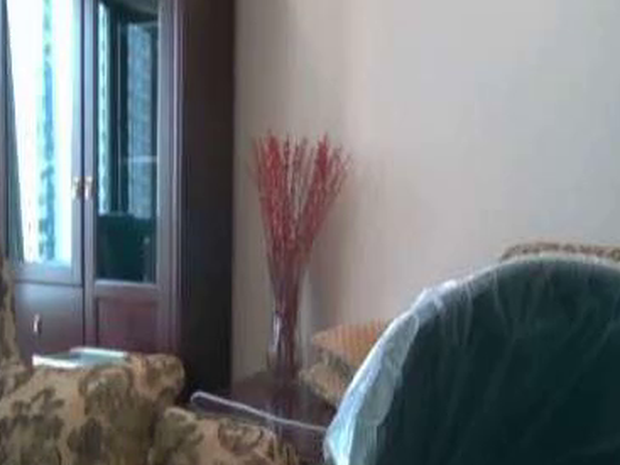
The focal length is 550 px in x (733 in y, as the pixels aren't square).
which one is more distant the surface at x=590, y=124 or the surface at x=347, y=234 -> surface at x=347, y=234
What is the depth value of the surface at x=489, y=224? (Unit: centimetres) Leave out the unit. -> 212
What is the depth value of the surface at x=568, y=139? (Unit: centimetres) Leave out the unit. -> 203
